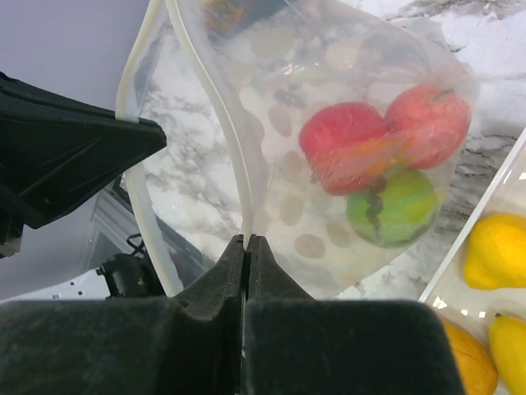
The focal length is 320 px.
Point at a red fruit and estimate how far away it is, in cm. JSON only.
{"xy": [430, 118], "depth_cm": 23.6}
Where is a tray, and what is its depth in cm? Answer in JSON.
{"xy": [470, 308], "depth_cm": 35.5}
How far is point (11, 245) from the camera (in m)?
0.16
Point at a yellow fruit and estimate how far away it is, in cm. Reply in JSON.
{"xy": [496, 263], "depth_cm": 29.6}
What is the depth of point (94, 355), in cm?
3.0
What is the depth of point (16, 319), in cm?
3.2
